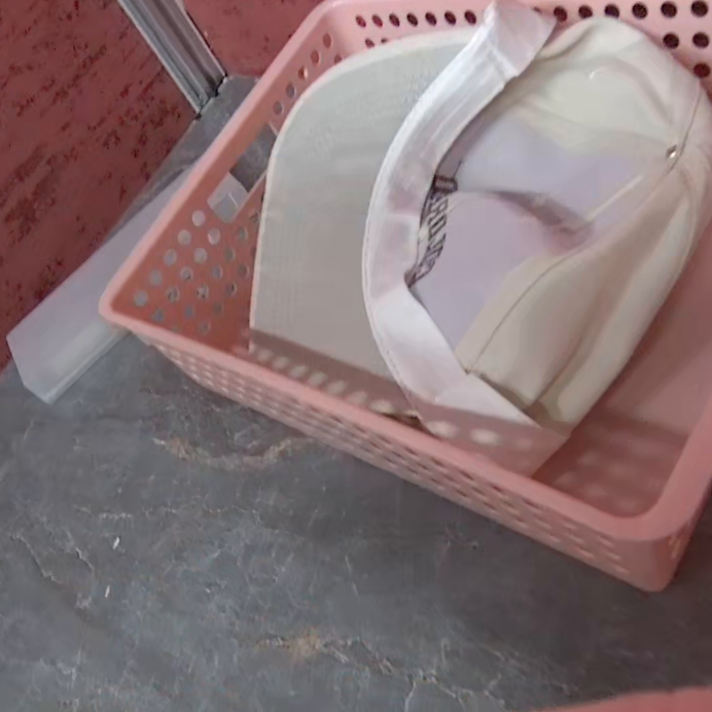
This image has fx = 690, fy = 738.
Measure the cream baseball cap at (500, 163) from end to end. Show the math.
Actual size ≈ 19.7 cm
Opposite edges: (383, 388), (573, 25)
Size in the image = √((573 − 383)² + (388 − 25)²) = 410 px
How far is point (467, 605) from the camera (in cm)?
31.2
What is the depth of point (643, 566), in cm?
25.4
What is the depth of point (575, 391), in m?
0.295
